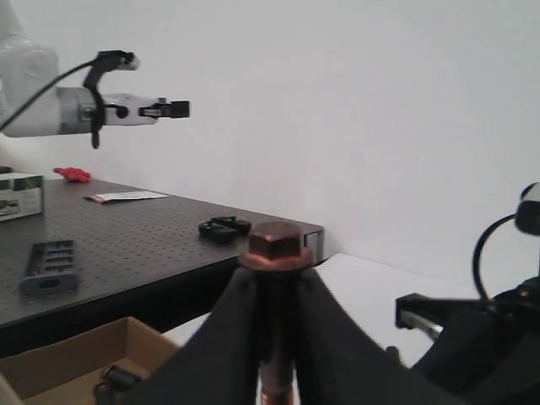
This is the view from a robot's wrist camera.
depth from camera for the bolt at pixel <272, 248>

It's 10.2 centimeters away.

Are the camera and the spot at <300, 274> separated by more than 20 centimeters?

No

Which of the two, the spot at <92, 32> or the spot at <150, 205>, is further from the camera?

The spot at <92, 32>.

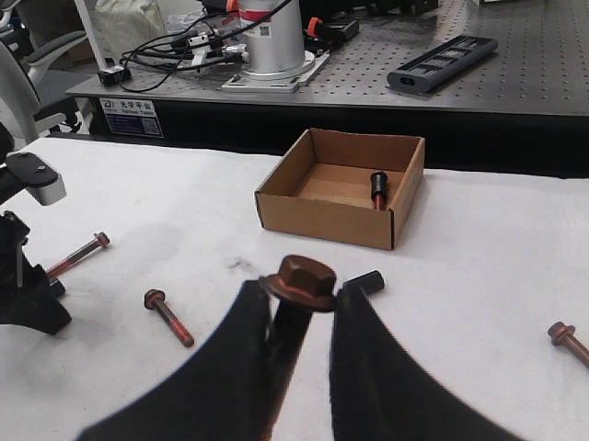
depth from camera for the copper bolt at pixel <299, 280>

It's 11.4 centimeters away.

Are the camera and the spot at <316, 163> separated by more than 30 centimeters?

Yes

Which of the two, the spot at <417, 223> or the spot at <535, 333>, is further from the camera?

The spot at <417, 223>.

